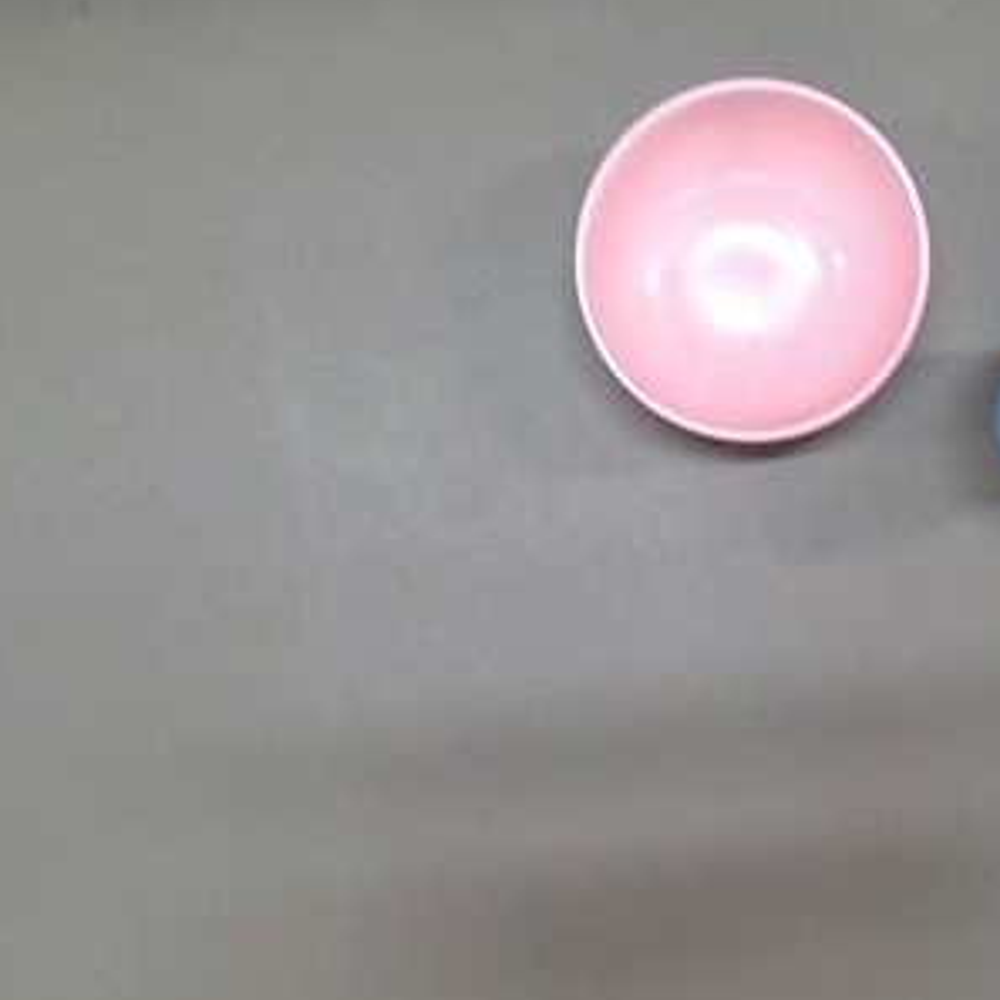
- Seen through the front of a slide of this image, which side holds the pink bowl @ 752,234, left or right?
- right
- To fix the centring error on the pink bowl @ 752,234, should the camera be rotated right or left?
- right
